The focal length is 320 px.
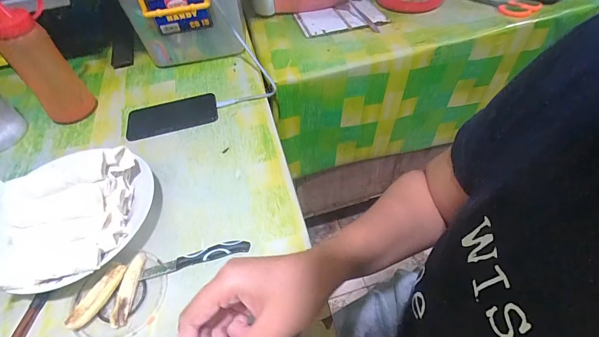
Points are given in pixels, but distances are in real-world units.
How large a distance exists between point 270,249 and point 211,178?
0.150m

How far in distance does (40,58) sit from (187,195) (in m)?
0.327

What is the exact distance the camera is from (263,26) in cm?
76.0

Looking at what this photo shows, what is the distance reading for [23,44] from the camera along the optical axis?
0.488 meters

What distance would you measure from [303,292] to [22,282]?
1.041ft

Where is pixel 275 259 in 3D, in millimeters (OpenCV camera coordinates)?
(-19, 72, 254)

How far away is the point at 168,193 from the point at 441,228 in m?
0.365

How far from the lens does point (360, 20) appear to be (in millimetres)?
773

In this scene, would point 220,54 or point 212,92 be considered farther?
point 220,54

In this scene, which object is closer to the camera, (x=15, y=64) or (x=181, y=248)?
(x=181, y=248)

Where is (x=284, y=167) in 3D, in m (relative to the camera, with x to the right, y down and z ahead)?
(-0.023, -0.001, 0.475)

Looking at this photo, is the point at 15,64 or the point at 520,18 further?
the point at 520,18

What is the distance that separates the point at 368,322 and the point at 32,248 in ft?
1.426

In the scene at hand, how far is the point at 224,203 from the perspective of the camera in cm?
44.9

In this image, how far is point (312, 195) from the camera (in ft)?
3.116

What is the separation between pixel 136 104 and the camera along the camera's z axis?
600mm

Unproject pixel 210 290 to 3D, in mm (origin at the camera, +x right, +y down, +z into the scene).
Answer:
(-64, 87, 231)

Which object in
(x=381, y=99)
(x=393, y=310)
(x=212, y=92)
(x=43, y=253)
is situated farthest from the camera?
(x=381, y=99)

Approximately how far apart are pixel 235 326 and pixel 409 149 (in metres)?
0.776

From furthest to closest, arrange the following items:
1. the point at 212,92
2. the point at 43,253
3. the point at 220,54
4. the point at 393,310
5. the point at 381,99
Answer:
the point at 381,99 → the point at 220,54 → the point at 212,92 → the point at 393,310 → the point at 43,253

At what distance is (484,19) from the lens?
0.729 meters

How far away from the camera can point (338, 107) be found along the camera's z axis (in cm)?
72.7

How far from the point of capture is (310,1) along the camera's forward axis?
821 mm
